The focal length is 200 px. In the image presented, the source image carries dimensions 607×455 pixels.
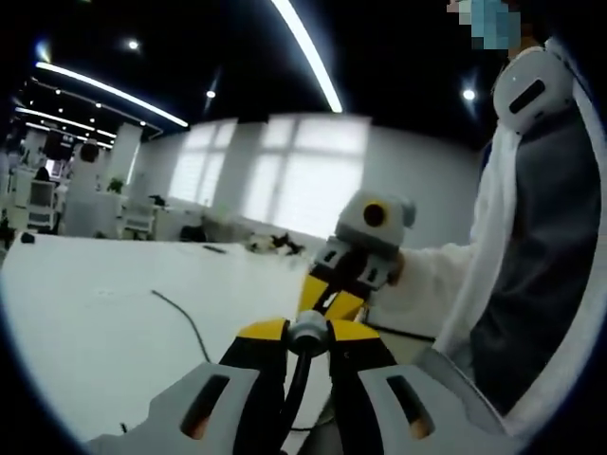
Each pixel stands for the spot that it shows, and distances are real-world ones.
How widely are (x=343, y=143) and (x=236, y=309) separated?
7.699 ft

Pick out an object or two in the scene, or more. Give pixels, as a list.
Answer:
- cable [295,384]

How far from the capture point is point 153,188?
11.710ft

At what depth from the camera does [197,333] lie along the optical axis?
39.8cm

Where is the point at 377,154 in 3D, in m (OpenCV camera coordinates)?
(0.879, -0.904, 2.222)

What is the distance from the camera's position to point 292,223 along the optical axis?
2536 millimetres

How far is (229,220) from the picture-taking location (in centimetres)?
258.6

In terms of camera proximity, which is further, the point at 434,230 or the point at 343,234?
the point at 434,230

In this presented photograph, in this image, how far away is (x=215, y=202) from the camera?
294.3 cm

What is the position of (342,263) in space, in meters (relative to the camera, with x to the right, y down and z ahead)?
(0.040, 0.037, 0.214)

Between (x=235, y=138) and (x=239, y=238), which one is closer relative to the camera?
(x=239, y=238)

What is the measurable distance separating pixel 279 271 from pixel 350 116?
2.250 m

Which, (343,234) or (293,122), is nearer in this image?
(343,234)

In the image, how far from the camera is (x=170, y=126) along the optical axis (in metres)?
3.437

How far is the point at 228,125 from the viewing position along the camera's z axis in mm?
2982

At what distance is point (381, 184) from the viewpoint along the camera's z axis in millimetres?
2194

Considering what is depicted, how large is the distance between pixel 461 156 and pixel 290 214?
237.0 cm

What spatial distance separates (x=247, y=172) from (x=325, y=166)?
1173 mm
